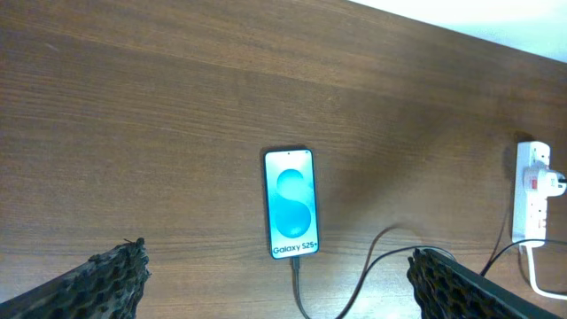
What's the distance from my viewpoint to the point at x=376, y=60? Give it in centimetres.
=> Estimated at 49.1 cm.
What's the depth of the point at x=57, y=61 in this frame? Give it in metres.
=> 0.354 m from the camera.
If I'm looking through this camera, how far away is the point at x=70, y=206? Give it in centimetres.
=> The camera is 35.4 cm from the point at x=70, y=206.
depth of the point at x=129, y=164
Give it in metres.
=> I'd estimate 0.375 m.
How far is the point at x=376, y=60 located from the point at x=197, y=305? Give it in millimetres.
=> 473 mm or so.
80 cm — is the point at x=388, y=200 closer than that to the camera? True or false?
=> True
